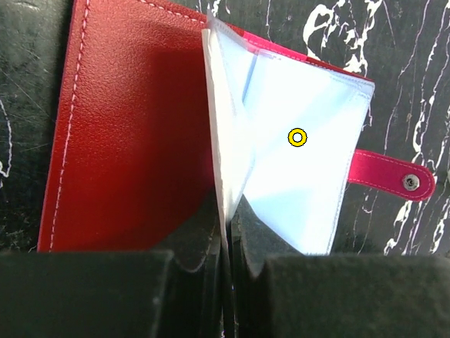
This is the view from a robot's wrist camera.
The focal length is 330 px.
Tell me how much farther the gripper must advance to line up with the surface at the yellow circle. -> 0.018 m.
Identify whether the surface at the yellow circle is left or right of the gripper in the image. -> Right.
